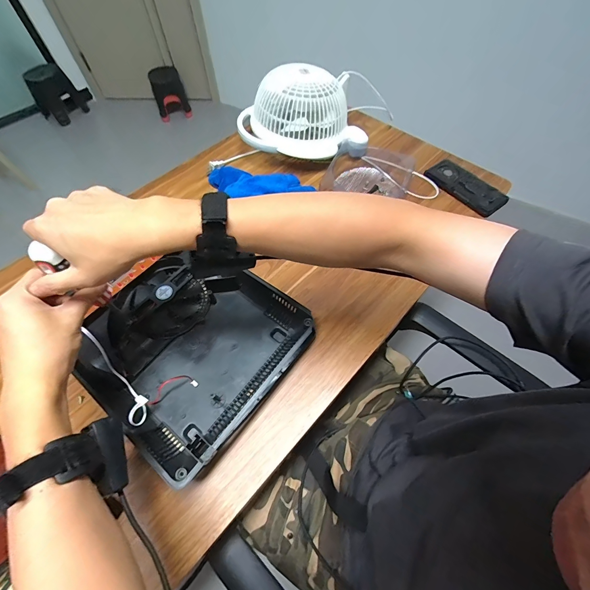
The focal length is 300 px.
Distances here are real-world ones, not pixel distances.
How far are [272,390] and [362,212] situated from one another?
294mm

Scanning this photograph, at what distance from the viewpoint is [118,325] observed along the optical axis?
0.451 meters

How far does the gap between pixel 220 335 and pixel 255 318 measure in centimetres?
6.1

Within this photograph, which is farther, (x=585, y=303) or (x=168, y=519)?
(x=168, y=519)

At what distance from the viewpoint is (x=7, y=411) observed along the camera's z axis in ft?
0.829

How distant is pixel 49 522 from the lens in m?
0.217

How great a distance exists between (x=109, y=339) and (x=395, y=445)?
471 mm

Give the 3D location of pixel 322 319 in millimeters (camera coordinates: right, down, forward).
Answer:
(46, 40, 501)

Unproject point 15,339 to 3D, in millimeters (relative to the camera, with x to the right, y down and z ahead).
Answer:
(-251, 40, 273)

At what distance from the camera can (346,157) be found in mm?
717

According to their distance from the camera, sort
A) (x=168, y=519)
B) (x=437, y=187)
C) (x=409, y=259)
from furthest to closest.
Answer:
(x=437, y=187) > (x=168, y=519) > (x=409, y=259)

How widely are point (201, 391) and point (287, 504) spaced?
26.4cm

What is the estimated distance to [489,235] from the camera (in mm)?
264

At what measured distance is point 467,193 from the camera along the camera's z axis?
64.0 cm

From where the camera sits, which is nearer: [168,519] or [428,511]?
[428,511]

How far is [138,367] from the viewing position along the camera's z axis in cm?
44.6

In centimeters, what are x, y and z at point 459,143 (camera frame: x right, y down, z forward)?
(47.1, -43.4, 87.1)

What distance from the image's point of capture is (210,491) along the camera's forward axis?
0.388 meters

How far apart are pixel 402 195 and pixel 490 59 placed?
0.815 feet

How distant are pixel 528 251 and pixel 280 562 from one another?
584 mm

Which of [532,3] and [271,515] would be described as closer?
[532,3]

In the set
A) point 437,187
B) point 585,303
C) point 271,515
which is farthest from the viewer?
point 437,187

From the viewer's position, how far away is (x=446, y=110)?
0.747 metres
